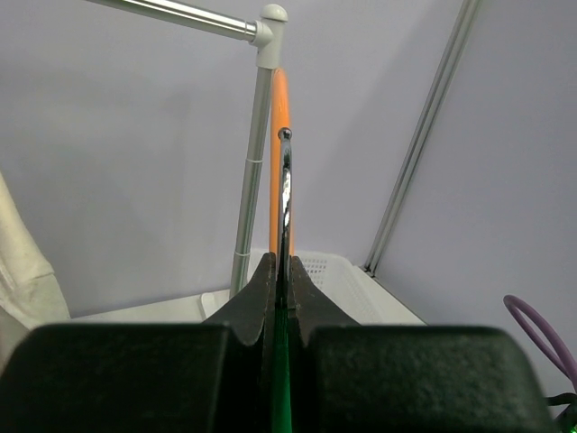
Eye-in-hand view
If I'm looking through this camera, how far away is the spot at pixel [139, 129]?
Its depth is about 0.563 m.

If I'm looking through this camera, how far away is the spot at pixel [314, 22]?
Its depth is about 0.638 m.

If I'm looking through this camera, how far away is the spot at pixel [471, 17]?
Its depth is about 0.806 m.

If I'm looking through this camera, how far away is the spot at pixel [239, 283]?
Its depth is about 0.533 m.

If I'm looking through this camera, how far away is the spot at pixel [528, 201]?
Its depth is about 0.744 m.

